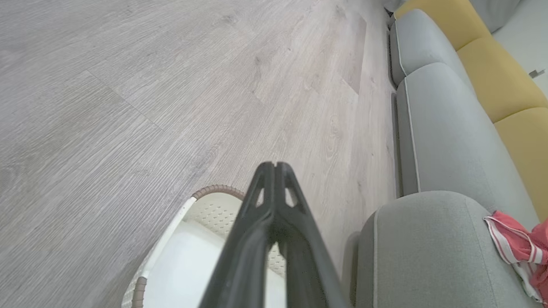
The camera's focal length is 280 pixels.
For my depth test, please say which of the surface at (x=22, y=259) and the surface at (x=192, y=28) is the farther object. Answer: The surface at (x=192, y=28)
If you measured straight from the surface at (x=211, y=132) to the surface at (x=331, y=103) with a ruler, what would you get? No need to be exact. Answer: ~648 mm
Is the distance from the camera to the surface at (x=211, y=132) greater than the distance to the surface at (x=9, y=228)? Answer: Yes
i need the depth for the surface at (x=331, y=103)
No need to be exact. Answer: ~1171 mm
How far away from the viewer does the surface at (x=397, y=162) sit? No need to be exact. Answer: ~1334 mm
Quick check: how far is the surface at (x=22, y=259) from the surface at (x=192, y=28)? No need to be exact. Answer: ~674 mm
